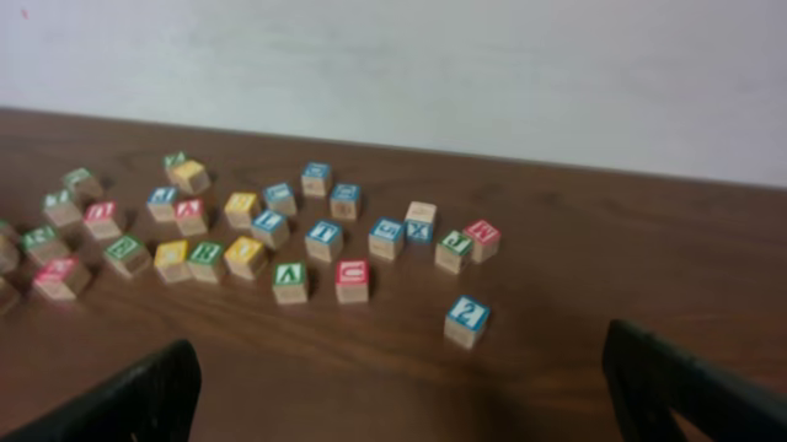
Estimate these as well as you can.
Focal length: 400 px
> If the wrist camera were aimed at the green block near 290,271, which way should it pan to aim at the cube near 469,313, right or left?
right
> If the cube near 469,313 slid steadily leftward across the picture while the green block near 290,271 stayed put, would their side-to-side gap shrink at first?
yes
